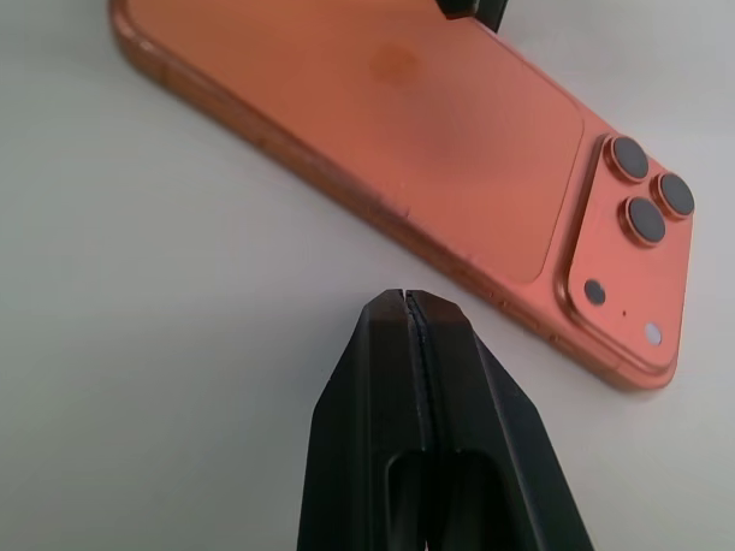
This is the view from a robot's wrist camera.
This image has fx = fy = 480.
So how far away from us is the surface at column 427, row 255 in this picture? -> Approximately 11.1 centimetres
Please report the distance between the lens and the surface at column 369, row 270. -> Approximately 10.7 centimetres
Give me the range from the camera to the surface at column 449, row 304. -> Approximately 8.4 centimetres
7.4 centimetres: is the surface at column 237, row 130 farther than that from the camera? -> Yep
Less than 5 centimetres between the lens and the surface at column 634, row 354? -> Nope
